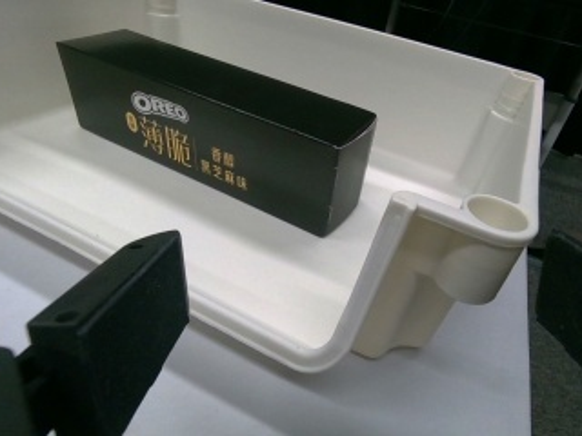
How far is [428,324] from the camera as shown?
0.141 meters

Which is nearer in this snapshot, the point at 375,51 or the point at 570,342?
the point at 570,342

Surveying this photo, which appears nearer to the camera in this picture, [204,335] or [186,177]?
[204,335]

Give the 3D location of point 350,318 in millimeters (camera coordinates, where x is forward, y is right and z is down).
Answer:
(110, 17, 28)

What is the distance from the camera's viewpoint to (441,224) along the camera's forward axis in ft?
0.312

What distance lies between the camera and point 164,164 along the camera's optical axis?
24.6 centimetres

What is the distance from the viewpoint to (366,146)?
0.200m

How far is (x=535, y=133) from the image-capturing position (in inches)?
5.68

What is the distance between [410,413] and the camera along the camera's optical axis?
5.46 inches

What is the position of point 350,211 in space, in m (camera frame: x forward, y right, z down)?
(0.220, 0.033, -0.004)

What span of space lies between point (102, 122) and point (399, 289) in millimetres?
219

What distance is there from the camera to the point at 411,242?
0.341ft

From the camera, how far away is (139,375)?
0.243 ft

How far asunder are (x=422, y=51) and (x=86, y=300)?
24.7cm

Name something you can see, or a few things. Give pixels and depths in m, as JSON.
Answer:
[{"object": "box", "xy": [215, 124], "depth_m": 0.205}, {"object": "tray", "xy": [413, 273], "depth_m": 0.112}]

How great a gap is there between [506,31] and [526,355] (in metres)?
1.960

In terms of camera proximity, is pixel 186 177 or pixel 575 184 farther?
pixel 575 184

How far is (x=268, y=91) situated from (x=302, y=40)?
97 mm
